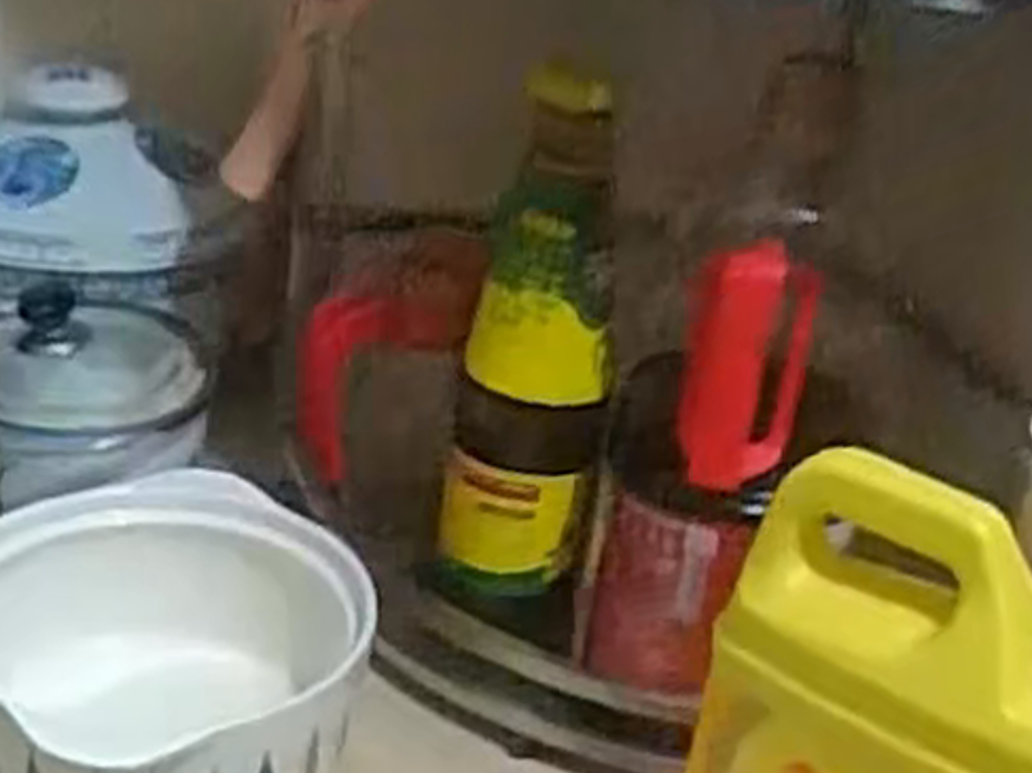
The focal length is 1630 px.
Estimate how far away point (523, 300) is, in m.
0.693
